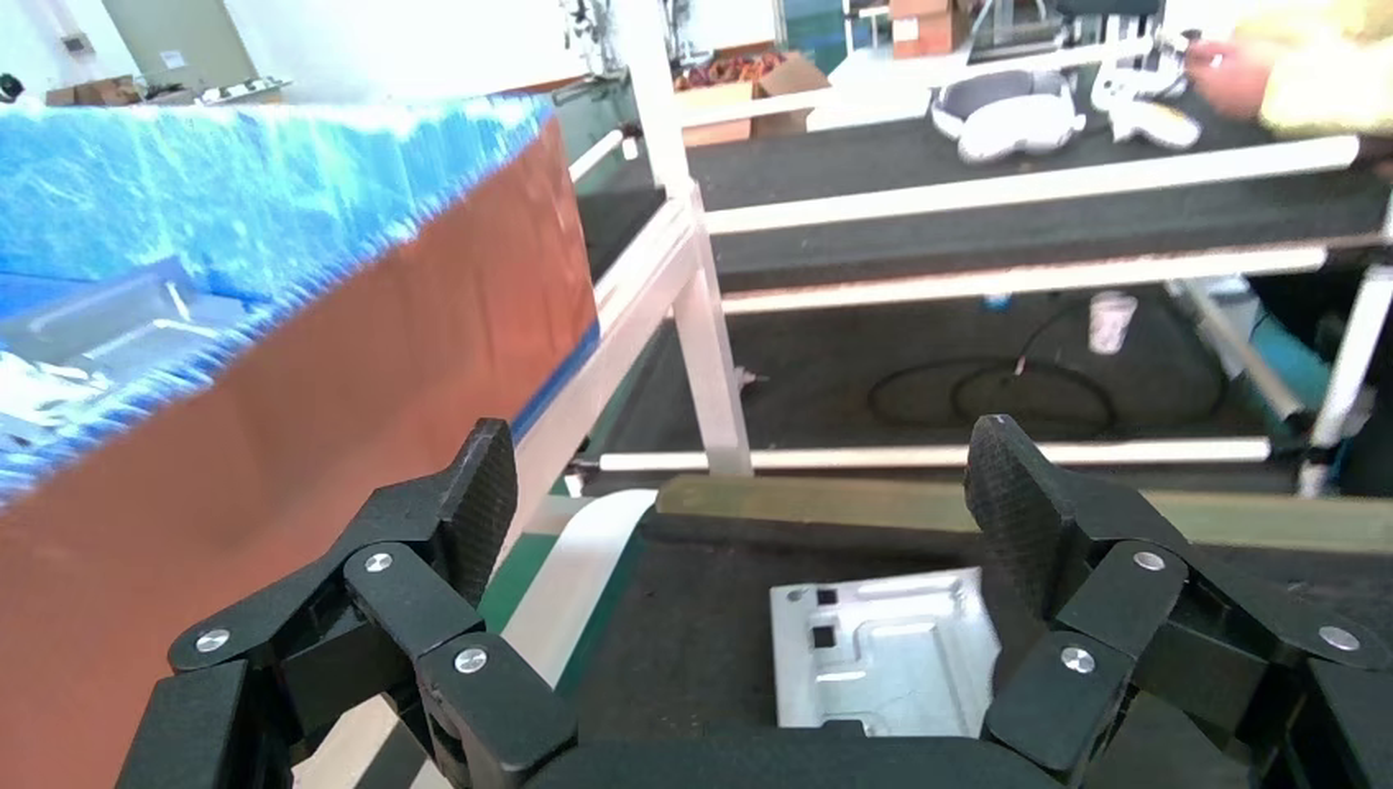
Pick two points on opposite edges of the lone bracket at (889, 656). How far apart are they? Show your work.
Real size: about 11.8 cm
Endpoints: (775, 663), (999, 650)
Size in the image = sqrt((999 - 775)^2 + (663 - 650)^2) = 224 px
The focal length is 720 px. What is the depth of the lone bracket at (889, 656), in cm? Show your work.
Depth = focal length * real size / size in the image = 720 * 11.8 / 224 = 37.9 cm
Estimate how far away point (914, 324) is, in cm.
144.4
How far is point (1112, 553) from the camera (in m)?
0.103
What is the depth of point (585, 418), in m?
0.342
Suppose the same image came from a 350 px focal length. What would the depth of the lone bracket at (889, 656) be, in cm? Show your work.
Depth = focal length * real size / size in the image = 350 * 11.8 / 224 = 18.4 cm
